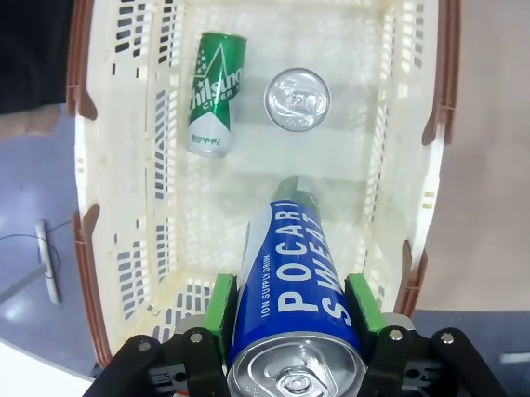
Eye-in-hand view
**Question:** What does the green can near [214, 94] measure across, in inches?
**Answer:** 1.7 in

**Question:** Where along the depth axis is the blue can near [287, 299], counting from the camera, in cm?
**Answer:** 11.6 cm

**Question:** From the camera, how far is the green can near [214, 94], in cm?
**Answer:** 33.5 cm

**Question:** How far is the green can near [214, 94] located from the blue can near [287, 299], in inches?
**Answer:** 10.7 in

